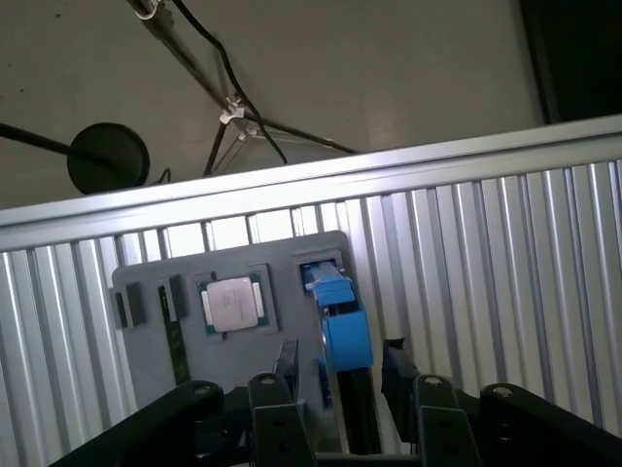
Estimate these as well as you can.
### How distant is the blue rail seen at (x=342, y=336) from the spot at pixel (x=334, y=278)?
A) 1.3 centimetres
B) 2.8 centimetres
B

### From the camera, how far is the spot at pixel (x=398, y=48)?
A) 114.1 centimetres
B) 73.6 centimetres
A

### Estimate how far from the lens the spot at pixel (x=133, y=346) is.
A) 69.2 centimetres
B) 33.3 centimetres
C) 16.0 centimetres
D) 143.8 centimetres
B

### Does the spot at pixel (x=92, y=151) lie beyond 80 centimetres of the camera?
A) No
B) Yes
B

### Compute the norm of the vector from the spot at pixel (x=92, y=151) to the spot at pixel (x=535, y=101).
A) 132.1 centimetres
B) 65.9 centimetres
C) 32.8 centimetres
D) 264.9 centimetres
A

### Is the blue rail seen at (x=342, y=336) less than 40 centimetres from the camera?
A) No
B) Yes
B

